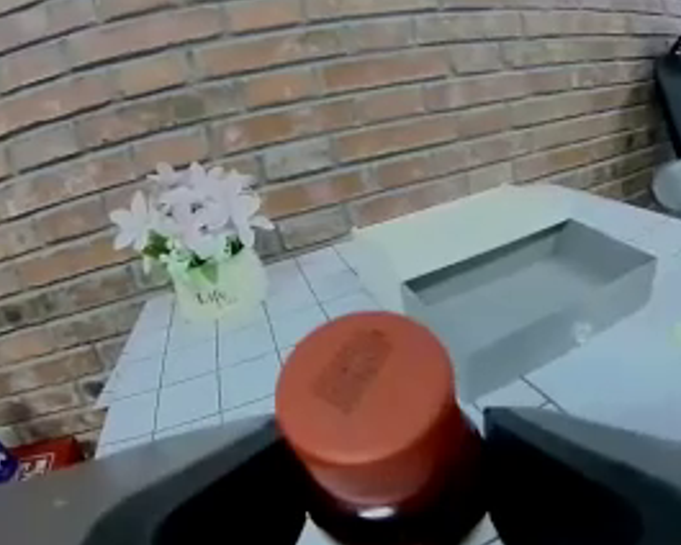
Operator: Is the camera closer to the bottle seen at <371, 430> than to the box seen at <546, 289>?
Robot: Yep
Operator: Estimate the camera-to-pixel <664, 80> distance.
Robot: The distance between the lens and pixel <664, 80> is 62.6 centimetres.
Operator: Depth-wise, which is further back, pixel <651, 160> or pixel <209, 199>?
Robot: Of the two, pixel <651, 160> and pixel <209, 199>, the farther is pixel <651, 160>.
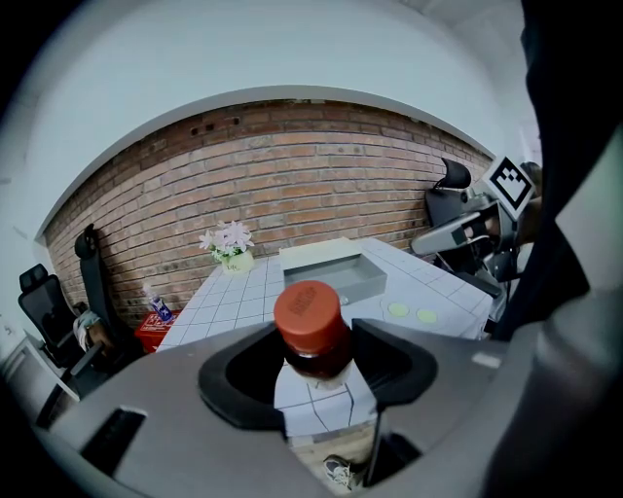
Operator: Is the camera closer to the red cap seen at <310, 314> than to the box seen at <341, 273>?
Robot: Yep
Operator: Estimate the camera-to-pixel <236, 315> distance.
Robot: The distance between the lens and pixel <236, 315> is 31.8 centimetres.
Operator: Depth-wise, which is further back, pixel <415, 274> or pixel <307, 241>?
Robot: Of the two, pixel <415, 274> and pixel <307, 241>, the farther is pixel <307, 241>.
